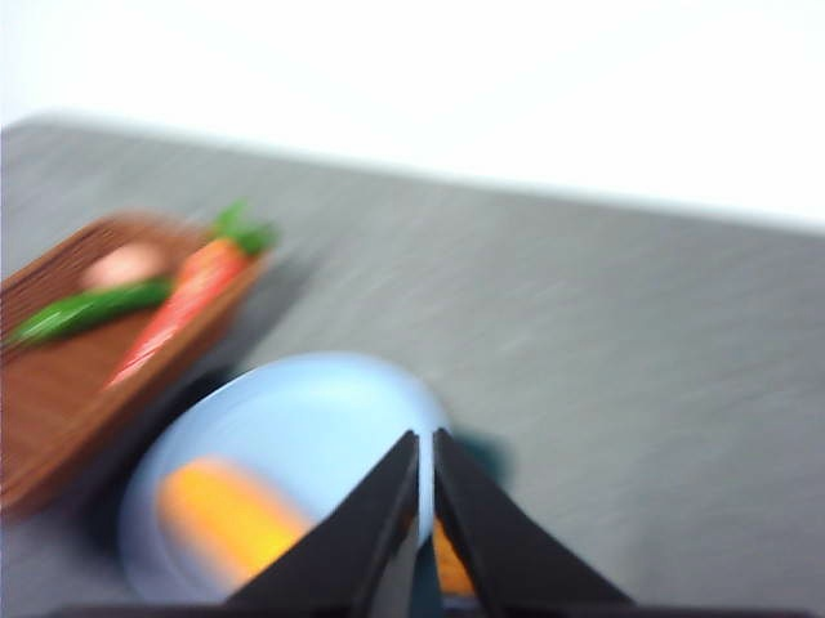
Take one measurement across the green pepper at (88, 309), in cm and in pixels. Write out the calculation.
Physical size ≈ 3.0 cm
Endpoints: (83, 293), (94, 325)
Size in pixels = √((94 − 83)² + (325 − 293)²) = 34 px
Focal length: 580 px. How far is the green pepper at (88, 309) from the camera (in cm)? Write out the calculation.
Depth = focal length × physical size ÷ size in pixels = 580 × 3.0 ÷ 34 = 51.2 cm
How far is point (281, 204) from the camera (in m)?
0.727
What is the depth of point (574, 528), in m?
0.394
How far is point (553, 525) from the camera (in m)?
0.395
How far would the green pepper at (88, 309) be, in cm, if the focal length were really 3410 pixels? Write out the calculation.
Depth = focal length × physical size ÷ size in pixels = 3410 × 3.0 ÷ 34 = 300.9 cm
